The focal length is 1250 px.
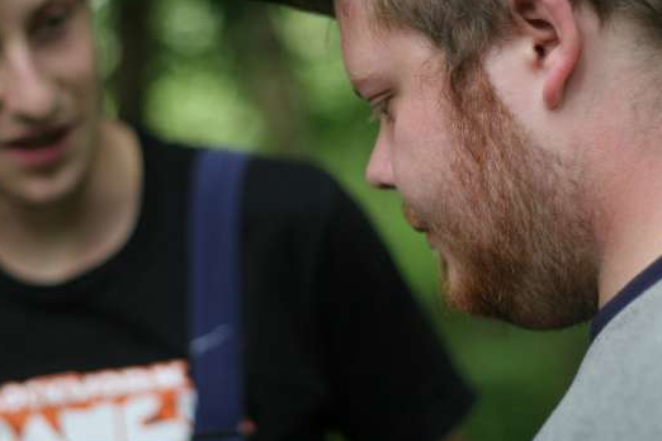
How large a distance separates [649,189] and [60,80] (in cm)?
145

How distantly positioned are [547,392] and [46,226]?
13.9 feet

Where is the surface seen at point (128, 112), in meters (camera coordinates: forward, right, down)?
(5.14, -0.84, -0.45)

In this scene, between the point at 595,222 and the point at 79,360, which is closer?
the point at 595,222

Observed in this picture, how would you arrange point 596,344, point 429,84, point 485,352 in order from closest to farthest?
point 596,344
point 429,84
point 485,352

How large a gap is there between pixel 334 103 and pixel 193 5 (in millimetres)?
5395

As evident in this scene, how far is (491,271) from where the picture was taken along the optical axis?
5.49ft

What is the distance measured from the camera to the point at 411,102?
1674 mm

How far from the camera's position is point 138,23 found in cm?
508

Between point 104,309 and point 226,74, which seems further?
point 226,74

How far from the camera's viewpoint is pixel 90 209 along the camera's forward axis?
8.63 feet

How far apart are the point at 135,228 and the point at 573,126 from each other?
4.13 ft

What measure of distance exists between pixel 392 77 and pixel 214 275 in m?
0.91

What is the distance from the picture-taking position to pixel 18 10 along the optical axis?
2.52m

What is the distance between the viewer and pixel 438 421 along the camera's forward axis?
253 centimetres

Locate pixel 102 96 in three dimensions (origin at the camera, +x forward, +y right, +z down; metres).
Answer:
(2.68, -0.50, -0.27)

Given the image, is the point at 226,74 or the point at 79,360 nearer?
the point at 79,360

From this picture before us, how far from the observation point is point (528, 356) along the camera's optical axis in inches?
284

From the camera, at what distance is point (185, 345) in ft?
8.04

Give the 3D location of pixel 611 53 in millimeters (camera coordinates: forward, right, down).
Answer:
(1513, 337, -201)

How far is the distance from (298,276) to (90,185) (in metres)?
0.51

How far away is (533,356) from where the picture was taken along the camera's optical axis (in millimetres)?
7161

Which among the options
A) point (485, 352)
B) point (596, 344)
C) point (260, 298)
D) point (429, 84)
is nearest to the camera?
point (596, 344)
